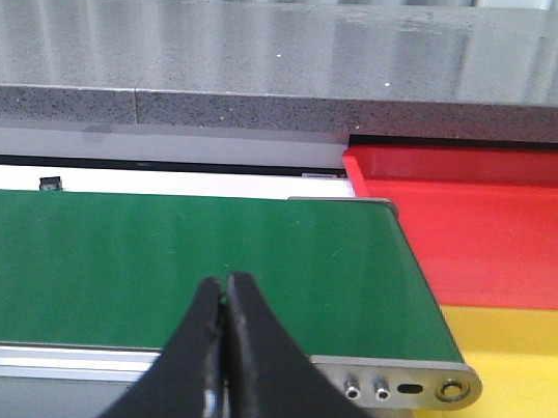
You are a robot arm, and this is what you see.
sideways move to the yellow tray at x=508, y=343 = 0.181 metres to the right
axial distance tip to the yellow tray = 0.177 metres
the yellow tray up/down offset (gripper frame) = 0.148 metres down
